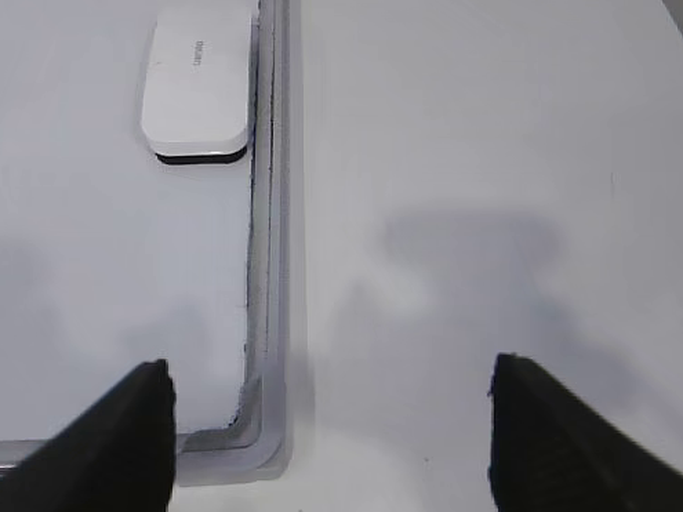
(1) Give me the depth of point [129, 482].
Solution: 94 mm.
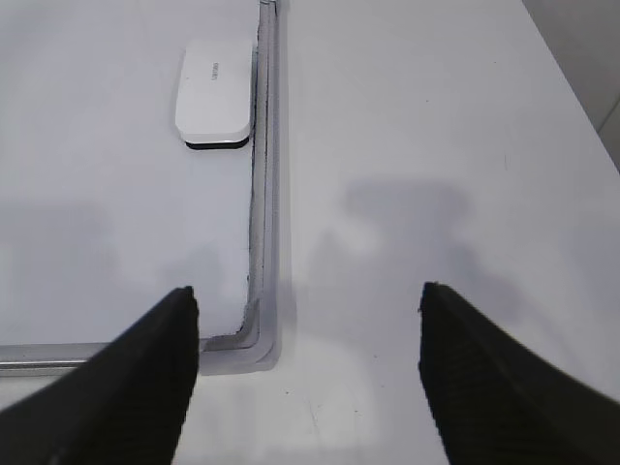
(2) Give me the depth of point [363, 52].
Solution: 494 mm.
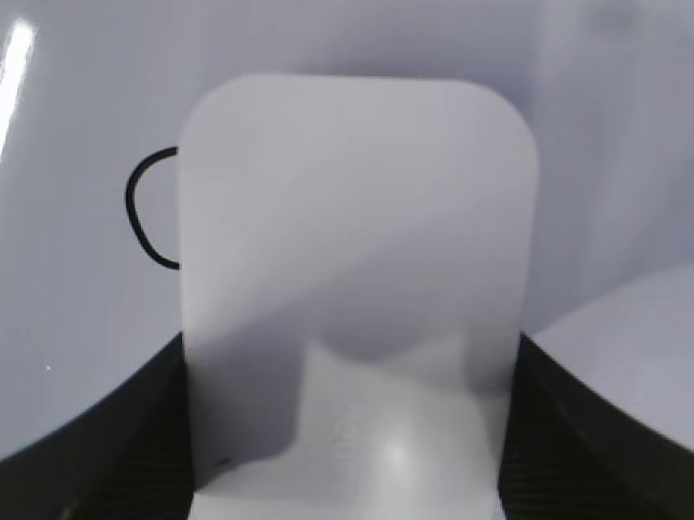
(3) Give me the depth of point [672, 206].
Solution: 127 mm.
